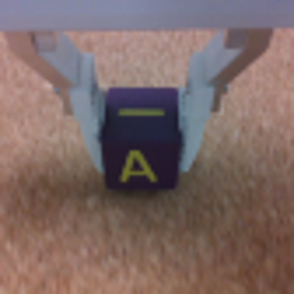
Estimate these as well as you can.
[INFO] the purple block physical width: 3.4 cm
[INFO] the purple block depth: 16.1 cm
[INFO] the purple block actual length: 4.8 cm
